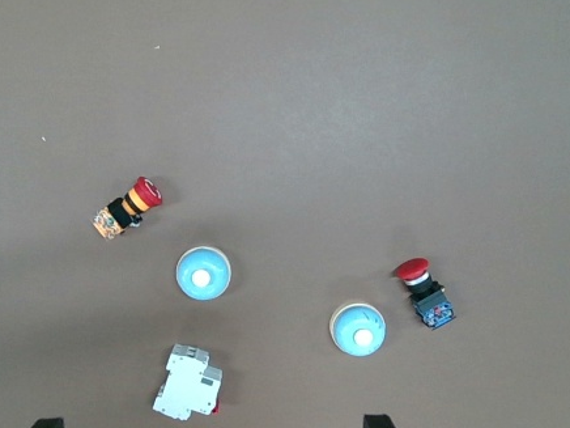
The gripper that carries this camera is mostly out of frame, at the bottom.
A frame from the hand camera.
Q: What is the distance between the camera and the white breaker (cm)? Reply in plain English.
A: The scene depth at the white breaker is 58.6 cm.
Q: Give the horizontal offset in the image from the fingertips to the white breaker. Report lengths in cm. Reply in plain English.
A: The side offset from the fingertips to the white breaker works out to 4.7 cm left.
